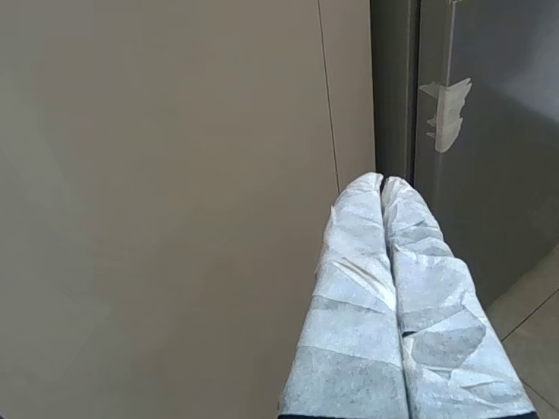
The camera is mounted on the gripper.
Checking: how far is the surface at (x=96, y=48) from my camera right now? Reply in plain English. It's about 16.6 in away.
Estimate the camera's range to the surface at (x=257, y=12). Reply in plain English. About 19.1 in.
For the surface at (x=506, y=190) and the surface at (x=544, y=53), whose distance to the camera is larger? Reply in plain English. The farther one is the surface at (x=506, y=190).
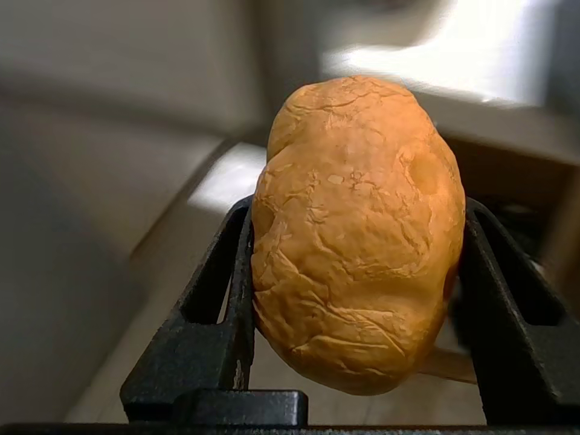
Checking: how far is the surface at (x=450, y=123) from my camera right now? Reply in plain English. It's about 12.5 in away.
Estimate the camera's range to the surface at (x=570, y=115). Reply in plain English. About 10.7 in.
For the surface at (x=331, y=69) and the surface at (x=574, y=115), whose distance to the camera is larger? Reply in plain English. The farther one is the surface at (x=331, y=69).
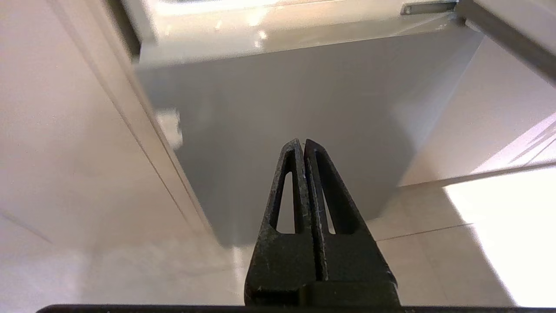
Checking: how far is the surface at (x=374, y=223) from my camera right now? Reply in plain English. It's about 44.4 in away.
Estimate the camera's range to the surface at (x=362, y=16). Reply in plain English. About 19.1 in.
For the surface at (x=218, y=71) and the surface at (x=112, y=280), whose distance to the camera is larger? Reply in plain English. The farther one is the surface at (x=112, y=280).
